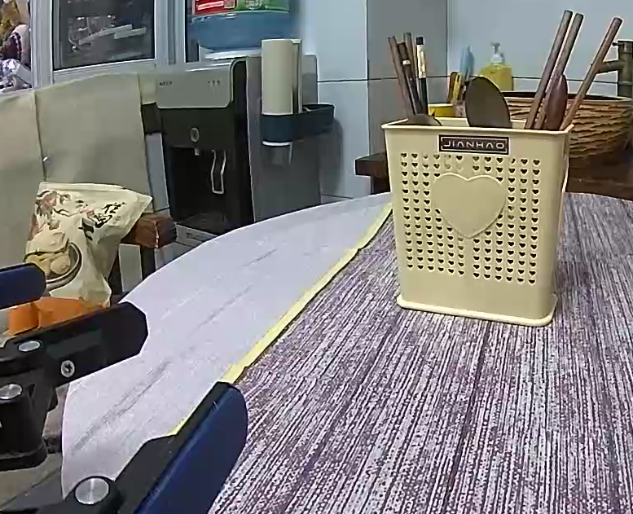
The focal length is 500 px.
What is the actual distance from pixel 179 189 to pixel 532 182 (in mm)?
1105

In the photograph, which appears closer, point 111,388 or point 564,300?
point 111,388

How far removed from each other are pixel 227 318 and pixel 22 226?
877 millimetres

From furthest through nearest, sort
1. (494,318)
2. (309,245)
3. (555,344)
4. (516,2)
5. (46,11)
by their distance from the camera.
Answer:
(516,2), (46,11), (309,245), (494,318), (555,344)

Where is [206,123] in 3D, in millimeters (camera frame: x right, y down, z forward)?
(-266, -302, 1124)

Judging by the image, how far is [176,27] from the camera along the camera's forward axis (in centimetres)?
128.0

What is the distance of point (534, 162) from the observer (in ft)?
1.053

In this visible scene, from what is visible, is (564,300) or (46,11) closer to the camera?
(564,300)

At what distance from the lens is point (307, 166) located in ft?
4.176

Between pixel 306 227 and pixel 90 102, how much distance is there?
0.807 meters

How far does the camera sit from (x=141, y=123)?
1240 mm

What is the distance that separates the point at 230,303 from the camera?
1.530 ft

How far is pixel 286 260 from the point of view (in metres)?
0.554

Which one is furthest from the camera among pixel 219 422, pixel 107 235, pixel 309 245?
pixel 107 235

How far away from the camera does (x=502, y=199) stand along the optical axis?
1.127 feet

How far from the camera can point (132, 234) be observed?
2.394 feet

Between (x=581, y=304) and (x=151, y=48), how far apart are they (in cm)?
127.8

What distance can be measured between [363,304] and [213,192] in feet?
2.805

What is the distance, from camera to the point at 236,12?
106.0 centimetres

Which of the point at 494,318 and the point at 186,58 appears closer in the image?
the point at 494,318

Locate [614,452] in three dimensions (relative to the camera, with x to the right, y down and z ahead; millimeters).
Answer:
(155, 110, 221)

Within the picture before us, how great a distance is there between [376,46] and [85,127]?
74.5 centimetres

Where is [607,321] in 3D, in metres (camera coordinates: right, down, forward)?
(0.229, 0.054, 0.350)
